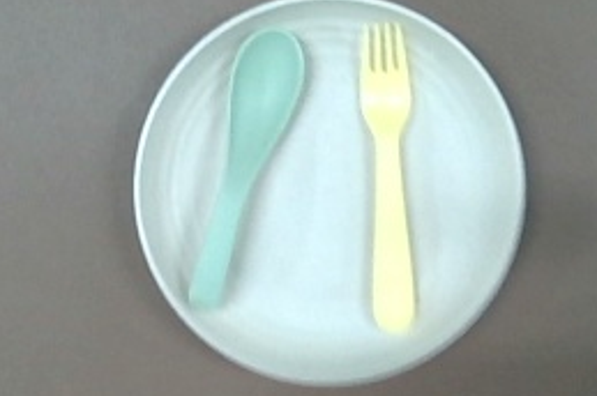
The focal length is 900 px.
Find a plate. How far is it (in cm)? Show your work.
Position in the image: (293, 321)
Edges: (134, 189), (524, 189)
Size in the image = 524 − 134 = 390 px
Actual size ≈ 20.2 cm
Depth = focal length × actual size ÷ size in the image = 900 × 20.2 ÷ 390 = 46.6 cm
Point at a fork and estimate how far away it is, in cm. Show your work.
Position in the image: (386, 97)
Edges: (385, 24), (388, 330)
Size in the image = √((388 − 385)² + (330 − 24)²) = 306 px
Actual size ≈ 15.9 cm
Depth = focal length × actual size ÷ size in the image = 900 × 15.9 ÷ 306 = 46.8 cm
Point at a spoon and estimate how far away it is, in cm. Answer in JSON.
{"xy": [268, 67], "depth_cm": 45.5}
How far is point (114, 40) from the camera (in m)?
0.467
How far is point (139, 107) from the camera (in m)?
0.473
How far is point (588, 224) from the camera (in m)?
0.477
